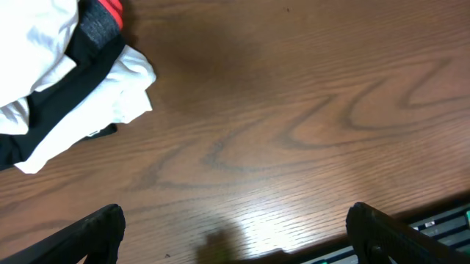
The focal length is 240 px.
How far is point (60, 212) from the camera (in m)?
0.332
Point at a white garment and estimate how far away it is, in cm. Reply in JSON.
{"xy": [116, 102], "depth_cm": 30.5}
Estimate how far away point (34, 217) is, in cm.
33.0
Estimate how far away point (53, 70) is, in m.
0.236
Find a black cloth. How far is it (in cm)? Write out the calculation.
Pixel: (51, 103)
Edge pixels: (11, 164), (95, 46)
Size in the image = √((95 − 11)² + (164 − 46)²) = 145 px
Physical size ≈ 15.4 cm
Distance = focal length × physical size ÷ size in the image = 240 × 15.4 ÷ 145 = 25.5 cm
